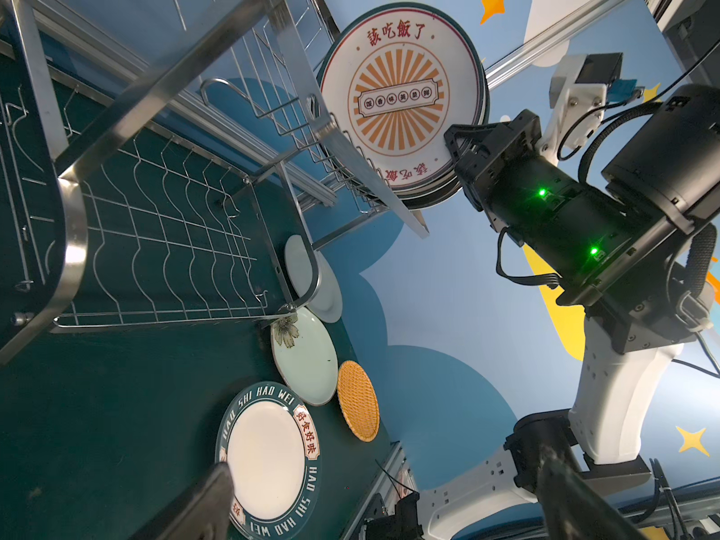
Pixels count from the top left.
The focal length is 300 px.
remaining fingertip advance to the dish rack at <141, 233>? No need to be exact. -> 31 centimeters
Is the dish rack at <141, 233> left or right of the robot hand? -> Left
